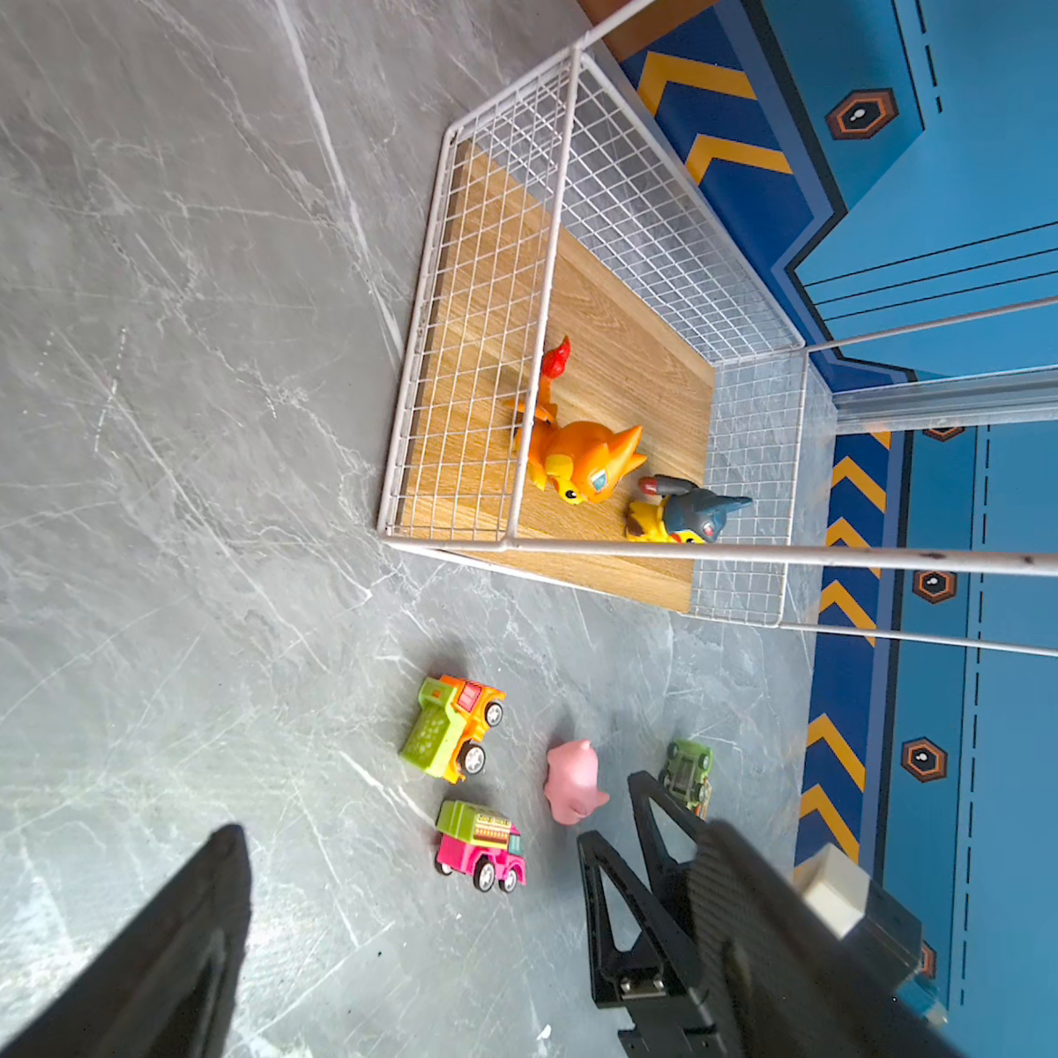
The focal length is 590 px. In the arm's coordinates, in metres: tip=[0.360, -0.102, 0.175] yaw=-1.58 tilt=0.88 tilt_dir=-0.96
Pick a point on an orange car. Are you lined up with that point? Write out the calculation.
Orange car: pixel (459, 707)
Where the gripper would land if lowered straight down: (146, 676)
Error right in the image ~ 0.127 m
Error up in the image ~ -0.033 m
Image right, in the arm's axes = (cos(yaw), sin(yaw)) = (cos(-1.58), sin(-1.58)) = (-0.009, -1.000)
Image up, in the arm's axes = (-sin(yaw), cos(yaw)) = (1.000, -0.009)
Move = error right * image right + error up * image up = 0.127 * (-0.009, -1.000) + (-0.033) * (1.000, -0.009) = (-0.034, -0.127) m
Goal = tip + move = (0.360, -0.102) + (-0.034, -0.127) = (0.326, -0.229) m
Length of the move = sqrt((-0.034)**2 + (-0.127)**2) = 0.131 m
Lined up (within 0.02 m)? 0.131 >= 0.02, so no
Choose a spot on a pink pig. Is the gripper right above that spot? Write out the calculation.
Pink pig: pixel (577, 799)
Where the gripper would land if lowered straight down: (146, 676)
Error right in the image ~ 0.230 m
Error up in the image ~ -0.108 m
Image right, in the arm's axes = (cos(yaw), sin(yaw)) = (cos(-1.58), sin(-1.58)) = (-0.009, -1.000)
Image up, in the arm's axes = (-sin(yaw), cos(yaw)) = (1.000, -0.009)
Move = error right * image right + error up * image up = 0.230 * (-0.009, -1.000) + (-0.108) * (1.000, -0.009) = (-0.110, -0.229) m
Goal = tip + move = (0.360, -0.102) + (-0.110, -0.229) = (0.250, -0.331) m
Length of the move = sqrt((-0.110)**2 + (-0.229)**2) = 0.254 m
Lined up (within 0.02 m)? 0.254 >= 0.02, so no
